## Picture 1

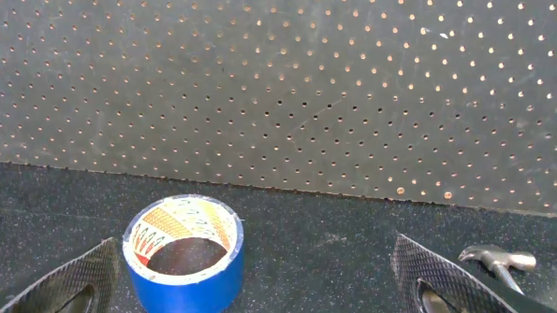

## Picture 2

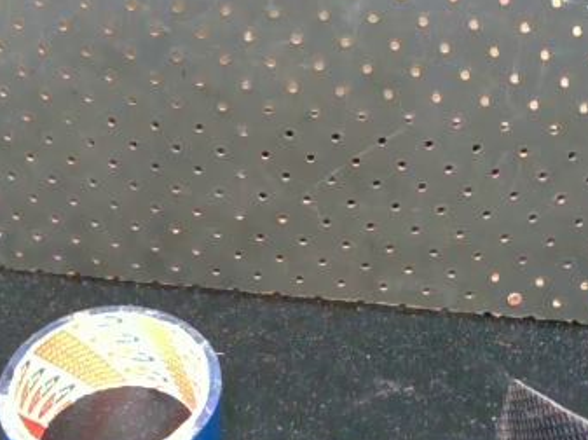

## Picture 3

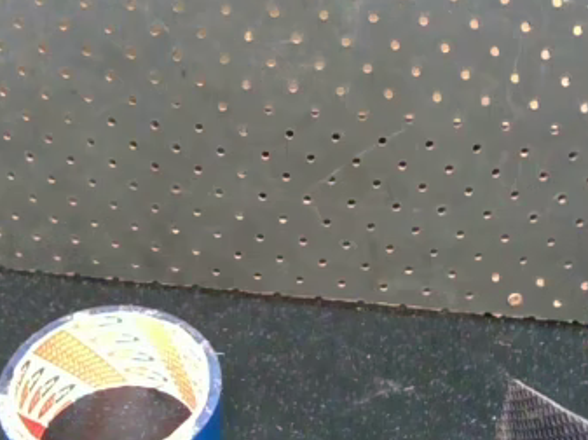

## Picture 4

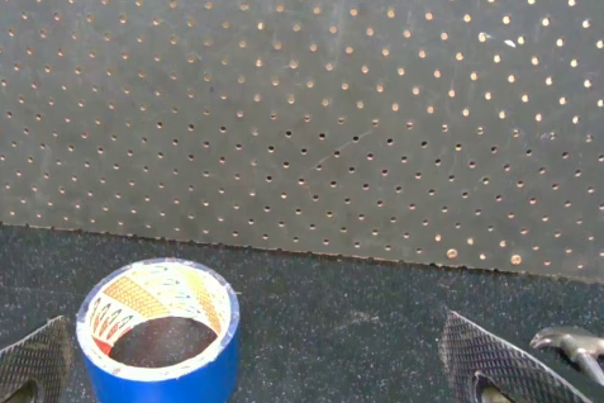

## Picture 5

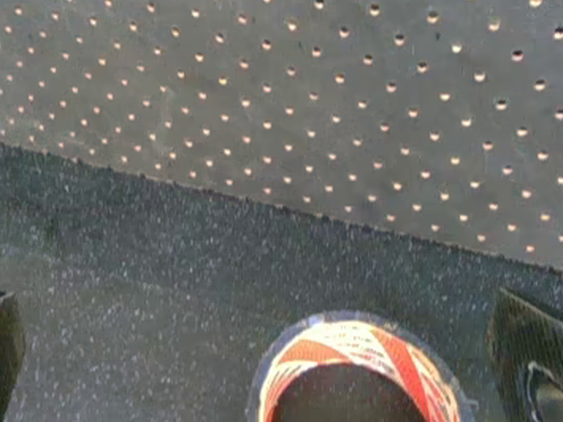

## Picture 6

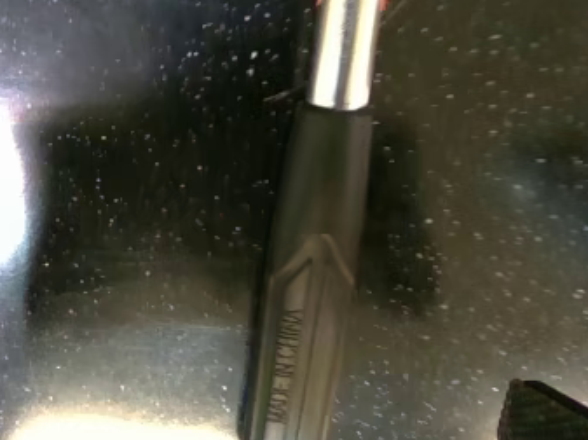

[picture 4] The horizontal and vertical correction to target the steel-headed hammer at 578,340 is 20.5 centimeters to the right and 13.5 centimeters down.
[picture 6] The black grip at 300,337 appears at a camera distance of 9.8 centimeters.
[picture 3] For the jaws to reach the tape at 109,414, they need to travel 6.9 centimeters to the left, 14.2 centimeters down and 12.6 centimeters forward.
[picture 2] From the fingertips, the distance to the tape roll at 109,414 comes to 20.2 centimeters.
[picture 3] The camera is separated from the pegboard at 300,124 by 31.5 centimeters.
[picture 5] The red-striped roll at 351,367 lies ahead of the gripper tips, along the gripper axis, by 10.7 centimeters.
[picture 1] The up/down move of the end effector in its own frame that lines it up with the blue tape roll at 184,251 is 14.3 centimeters down.
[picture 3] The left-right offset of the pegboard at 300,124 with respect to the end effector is 2.6 centimeters to the right.
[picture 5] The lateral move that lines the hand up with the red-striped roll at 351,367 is 4.8 centimeters to the right.
